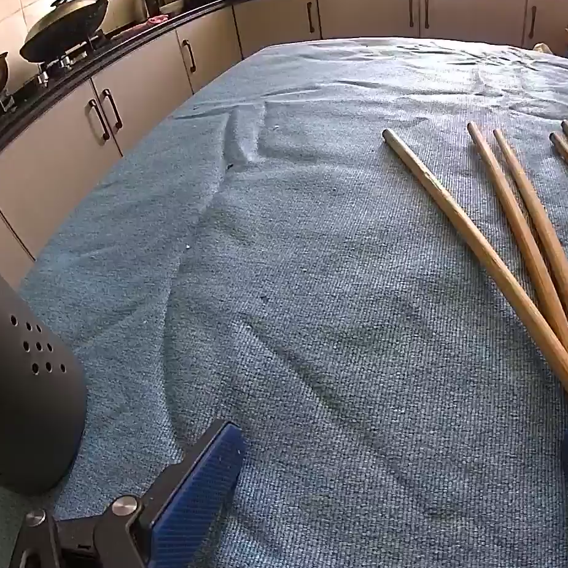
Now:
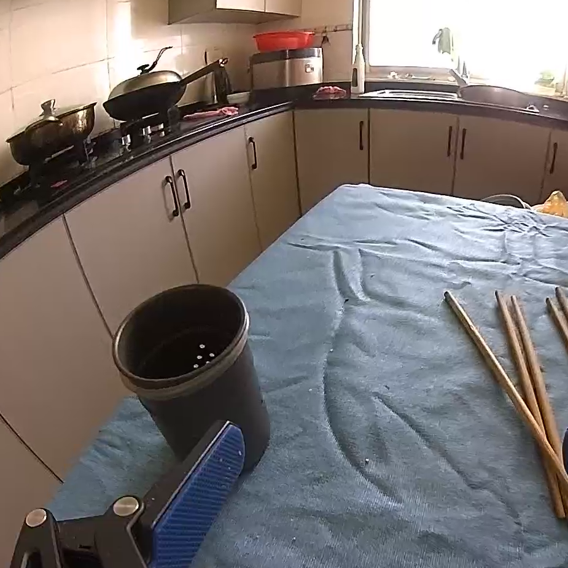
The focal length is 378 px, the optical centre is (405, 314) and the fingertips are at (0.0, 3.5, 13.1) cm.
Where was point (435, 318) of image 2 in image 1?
[365, 169]
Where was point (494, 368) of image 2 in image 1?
[471, 242]
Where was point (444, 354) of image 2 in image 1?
[378, 222]
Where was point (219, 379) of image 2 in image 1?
out of view
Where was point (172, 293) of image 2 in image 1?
out of view
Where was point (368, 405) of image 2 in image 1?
[224, 340]
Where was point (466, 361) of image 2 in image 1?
[419, 232]
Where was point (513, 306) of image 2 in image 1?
[498, 145]
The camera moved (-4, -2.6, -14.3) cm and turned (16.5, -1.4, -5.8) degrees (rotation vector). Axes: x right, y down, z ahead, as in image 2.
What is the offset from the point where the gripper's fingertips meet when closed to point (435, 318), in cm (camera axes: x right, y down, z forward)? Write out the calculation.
Match in image 1: (365, 169)
Lens distortion: small
With the camera's turn undone = (365, 169) rotated by (-16.5, 1.4, 5.8) degrees = (385, 282)
Parallax in x = 385 − 435 = -50 px
Pixels from centre = 385 − 405 = -20 px
Depth = (focal length × move right − pixels from centre × move ahead) ÷ parallax = (378 × (-4) − (-20) × (-14.3)) ÷ (-50) = (-1512 − 286) ÷ (-50) = -1798 ÷ (-50) = 36.0 cm
Right of the camera = (x − centre x) × depth ÷ focal length = (435 − 405) × 36.0 ÷ 378 = 2.9 cm
Down from the camera = (y − centre y) × depth ÷ focal length = (318 − 314) × 36.0 ÷ 378 = 0.4 cm
From the fingertips = (right, down, depth) − fingertips = (2.9, 0.4, 36.0) − (0.0, 3.5, 13.1) = (2.9, -3.1, 22.9) cm
Between the fingers? no
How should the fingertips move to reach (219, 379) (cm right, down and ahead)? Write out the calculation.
Match in image 1: out of view, so can't triangulate
Estimated depth ≈ 16.9 cm
Right of the camera ≈ -9.2 cm
Down from the camera ≈ 3.2 cm
From the fingertips = (right, down, depth) − fingertips = (-9.2, 3.2, 16.9) − (0.0, 3.5, 13.1) = (-9.2, -0.3, 3.8) cm
Between the fingers? no
